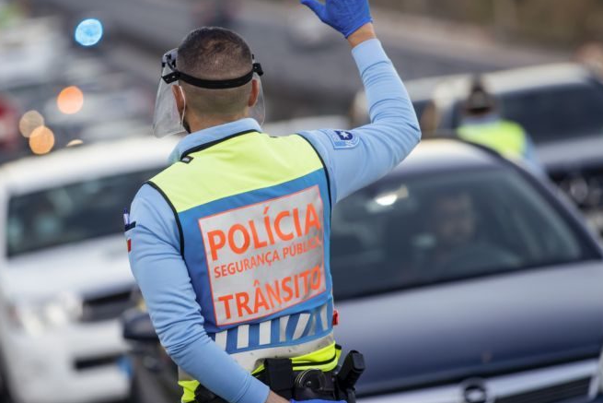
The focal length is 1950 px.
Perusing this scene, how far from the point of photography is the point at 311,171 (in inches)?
175

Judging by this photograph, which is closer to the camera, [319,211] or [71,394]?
[319,211]

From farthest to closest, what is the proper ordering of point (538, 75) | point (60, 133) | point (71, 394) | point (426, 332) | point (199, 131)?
point (60, 133) → point (538, 75) → point (71, 394) → point (426, 332) → point (199, 131)

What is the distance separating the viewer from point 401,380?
246 inches

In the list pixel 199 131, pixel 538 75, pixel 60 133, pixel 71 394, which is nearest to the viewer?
pixel 199 131

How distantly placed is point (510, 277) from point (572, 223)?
54 cm

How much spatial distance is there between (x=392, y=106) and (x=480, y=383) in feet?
5.90

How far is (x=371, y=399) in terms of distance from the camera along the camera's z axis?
6.20 m

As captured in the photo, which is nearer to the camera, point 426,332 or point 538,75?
point 426,332

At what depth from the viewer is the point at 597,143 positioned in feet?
48.5

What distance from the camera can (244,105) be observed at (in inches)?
174

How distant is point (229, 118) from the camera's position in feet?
14.5

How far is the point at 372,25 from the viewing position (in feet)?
15.3

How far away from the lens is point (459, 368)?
6238 millimetres

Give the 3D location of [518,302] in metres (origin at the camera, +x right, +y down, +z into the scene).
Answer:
(0.75, 0.35, 6.75)

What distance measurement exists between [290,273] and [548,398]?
79.7 inches

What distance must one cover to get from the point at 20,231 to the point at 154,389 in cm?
500

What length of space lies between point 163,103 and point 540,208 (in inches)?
134

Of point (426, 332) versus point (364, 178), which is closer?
point (364, 178)

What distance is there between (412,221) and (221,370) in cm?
359

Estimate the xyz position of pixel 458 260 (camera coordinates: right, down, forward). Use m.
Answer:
(0.59, 0.22, 7.38)

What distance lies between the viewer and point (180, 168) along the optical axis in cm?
439

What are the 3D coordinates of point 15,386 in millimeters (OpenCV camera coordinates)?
(-1654, 1070, 11257)
